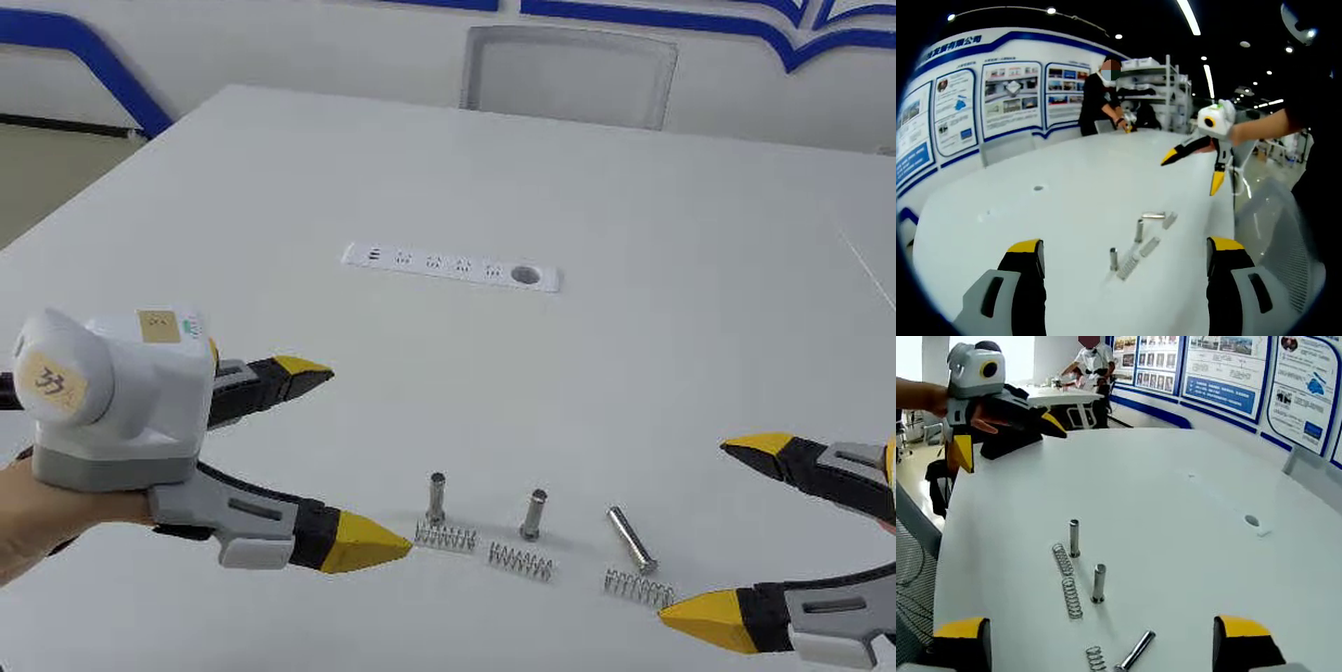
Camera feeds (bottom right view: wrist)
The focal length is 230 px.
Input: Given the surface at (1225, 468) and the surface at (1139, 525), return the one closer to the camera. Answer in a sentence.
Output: The nearer one is the surface at (1139, 525).
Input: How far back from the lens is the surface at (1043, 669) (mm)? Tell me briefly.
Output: Somewhere near 174 mm.
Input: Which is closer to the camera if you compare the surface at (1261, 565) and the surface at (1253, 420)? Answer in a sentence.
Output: Pretty sure it's the surface at (1261, 565).
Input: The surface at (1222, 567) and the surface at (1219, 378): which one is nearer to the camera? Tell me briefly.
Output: The surface at (1222, 567), I think.
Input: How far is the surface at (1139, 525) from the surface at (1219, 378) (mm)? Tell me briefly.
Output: Roughly 2511 mm.
